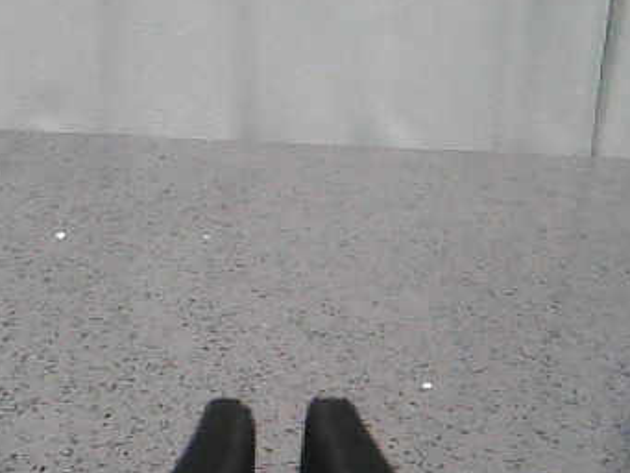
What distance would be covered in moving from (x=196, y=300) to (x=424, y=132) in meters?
0.304

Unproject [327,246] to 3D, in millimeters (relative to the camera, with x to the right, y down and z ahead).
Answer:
(7, 5, 463)

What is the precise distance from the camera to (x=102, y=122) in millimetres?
617

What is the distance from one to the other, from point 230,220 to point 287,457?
21.1 cm

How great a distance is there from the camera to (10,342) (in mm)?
347

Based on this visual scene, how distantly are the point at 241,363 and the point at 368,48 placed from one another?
343mm

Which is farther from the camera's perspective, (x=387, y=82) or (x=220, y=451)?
(x=387, y=82)

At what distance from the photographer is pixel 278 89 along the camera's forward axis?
0.644 m

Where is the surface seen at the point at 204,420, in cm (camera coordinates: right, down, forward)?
(-1.3, 2.1, 10.5)

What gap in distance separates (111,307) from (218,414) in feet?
0.938

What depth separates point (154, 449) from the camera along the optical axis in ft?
0.955

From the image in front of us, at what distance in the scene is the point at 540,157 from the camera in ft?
2.129

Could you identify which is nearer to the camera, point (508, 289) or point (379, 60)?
point (508, 289)

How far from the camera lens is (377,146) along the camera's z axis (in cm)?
65.2

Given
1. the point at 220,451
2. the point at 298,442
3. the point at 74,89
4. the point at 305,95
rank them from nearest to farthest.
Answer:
the point at 220,451 → the point at 298,442 → the point at 74,89 → the point at 305,95

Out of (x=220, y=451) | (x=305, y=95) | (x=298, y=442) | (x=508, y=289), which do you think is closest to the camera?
(x=220, y=451)

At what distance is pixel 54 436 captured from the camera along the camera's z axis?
293 mm

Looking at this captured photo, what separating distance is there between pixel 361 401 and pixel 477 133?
1.189ft

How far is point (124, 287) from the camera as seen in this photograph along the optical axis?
0.399 meters

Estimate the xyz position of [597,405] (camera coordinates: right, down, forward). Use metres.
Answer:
(0.102, 0.061, 0.337)

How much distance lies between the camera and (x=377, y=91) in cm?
64.1

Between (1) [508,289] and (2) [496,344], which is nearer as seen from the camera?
(2) [496,344]

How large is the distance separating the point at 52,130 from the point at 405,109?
0.246 meters
